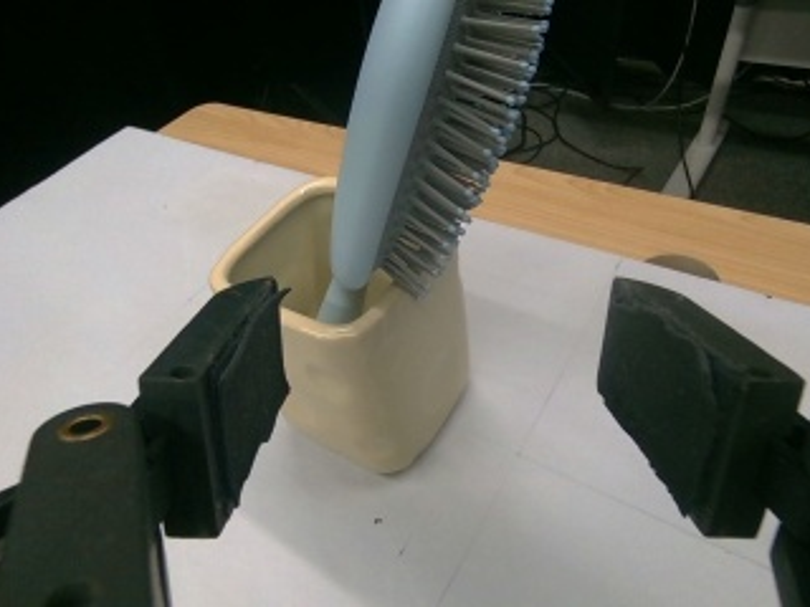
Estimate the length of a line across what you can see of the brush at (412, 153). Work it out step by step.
True size ≈ 4.4 cm
Endpoints: (349, 134), (489, 176)
Size in pixels = √((489 - 349)² + (176 - 134)²) = 146 px
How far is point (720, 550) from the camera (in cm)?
21.6
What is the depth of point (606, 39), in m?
1.492
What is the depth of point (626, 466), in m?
0.247
